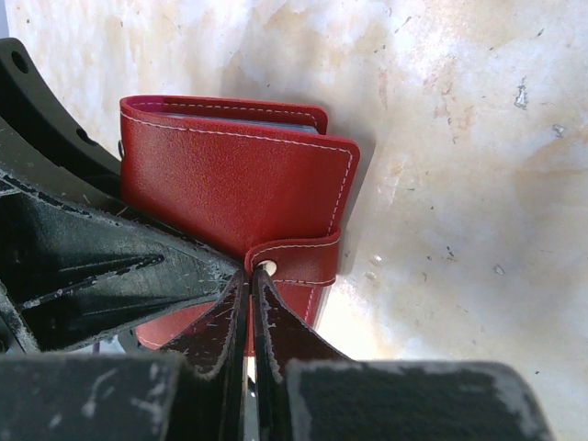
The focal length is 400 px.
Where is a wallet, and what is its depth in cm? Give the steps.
Pixel: (239, 174)
Endpoints: (121, 177), (340, 221)
Size in the image = √((340 - 121)² + (221 - 177)²) = 223 px
Actual size ≈ 7.9 cm
Distance = focal length · actual size / size in the image = 400 · 7.9 / 223 = 14.2 cm
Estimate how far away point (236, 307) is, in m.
0.104
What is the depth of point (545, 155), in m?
0.097
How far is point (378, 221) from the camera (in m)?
0.137
